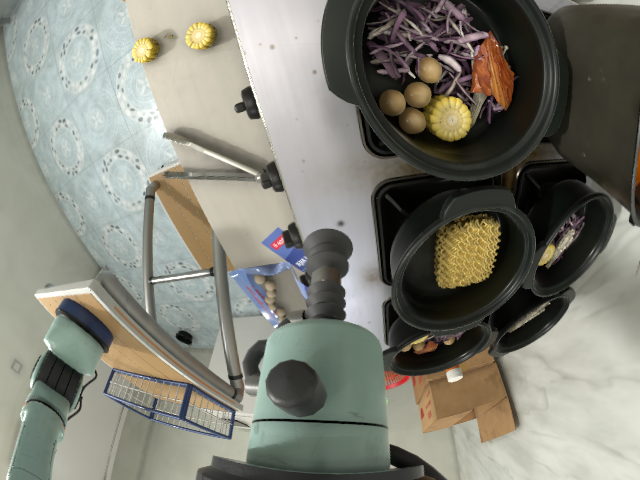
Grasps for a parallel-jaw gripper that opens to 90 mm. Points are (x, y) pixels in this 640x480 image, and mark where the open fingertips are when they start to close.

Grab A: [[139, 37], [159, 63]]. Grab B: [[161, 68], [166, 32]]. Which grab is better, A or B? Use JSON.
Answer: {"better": "A", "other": "slips"}

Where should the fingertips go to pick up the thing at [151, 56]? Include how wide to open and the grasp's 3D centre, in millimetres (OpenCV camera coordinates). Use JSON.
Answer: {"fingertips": [[146, 67], [152, 32]], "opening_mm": 62, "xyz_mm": [-274, -304, 252]}

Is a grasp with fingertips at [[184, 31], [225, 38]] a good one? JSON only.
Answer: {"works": true}

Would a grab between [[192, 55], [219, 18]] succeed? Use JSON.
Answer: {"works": true}

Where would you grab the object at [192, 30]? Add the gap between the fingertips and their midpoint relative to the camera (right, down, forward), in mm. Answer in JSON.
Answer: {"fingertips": [[197, 55], [211, 18]], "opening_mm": 62, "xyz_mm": [-170, -299, 255]}

